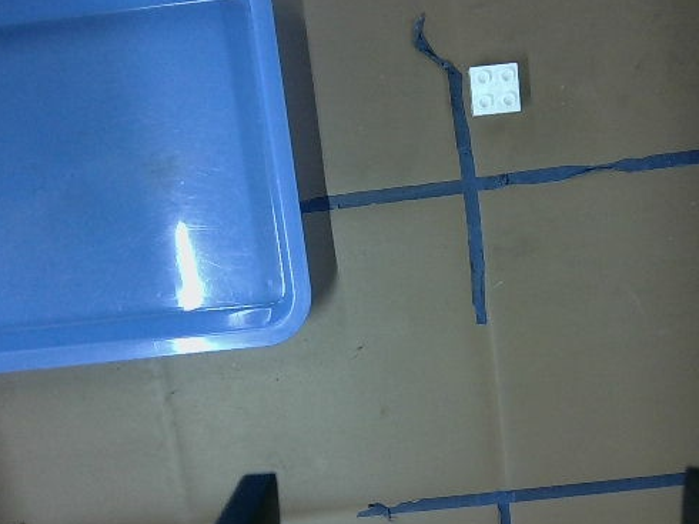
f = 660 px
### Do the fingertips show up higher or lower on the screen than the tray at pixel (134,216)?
lower

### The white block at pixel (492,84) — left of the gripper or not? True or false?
false

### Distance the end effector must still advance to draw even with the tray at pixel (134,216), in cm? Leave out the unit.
32.3

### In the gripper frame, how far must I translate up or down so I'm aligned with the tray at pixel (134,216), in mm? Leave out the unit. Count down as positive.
-43

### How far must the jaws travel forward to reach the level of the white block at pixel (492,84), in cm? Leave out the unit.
29.3

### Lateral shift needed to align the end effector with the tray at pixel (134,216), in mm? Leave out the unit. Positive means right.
-224

